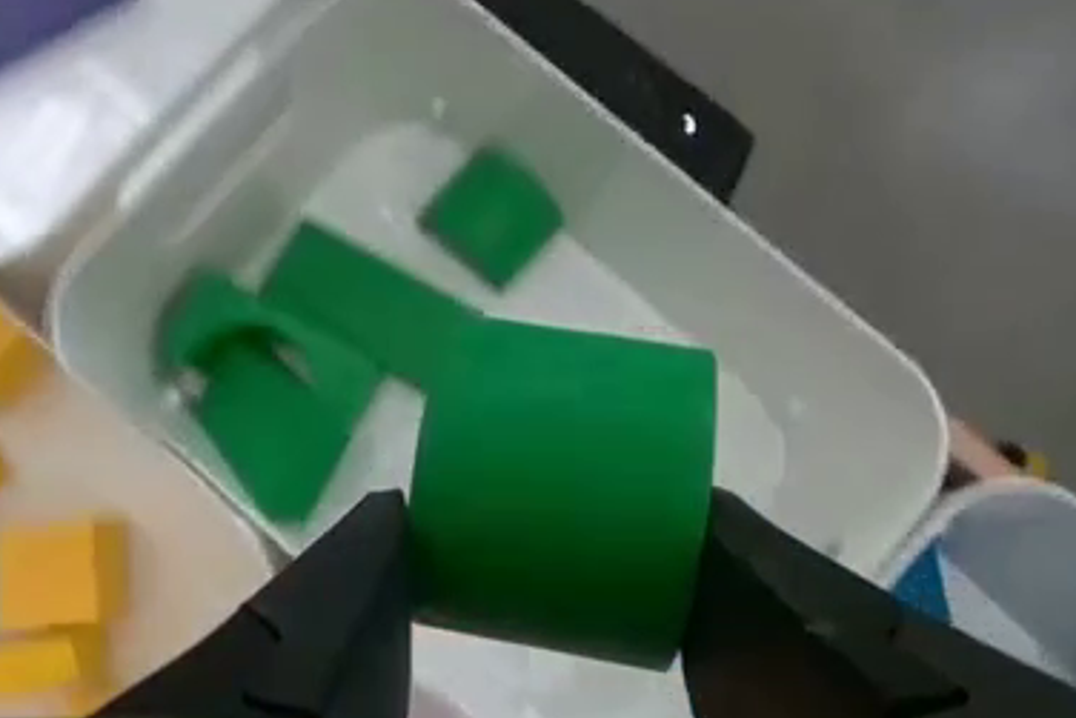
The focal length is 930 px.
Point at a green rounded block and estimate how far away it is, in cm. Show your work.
Position in the image: (568, 436)
Opposite edges: (538, 643), (584, 335)
Apparent size = √((584 − 538)² + (643 − 335)²) = 311 px
Actual size ≈ 3.3 cm
Distance from the camera = focal length × actual size / apparent size = 930 × 3.3 / 311 = 9.9 cm
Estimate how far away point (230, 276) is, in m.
0.302
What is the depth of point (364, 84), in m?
0.284
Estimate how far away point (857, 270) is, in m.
1.192
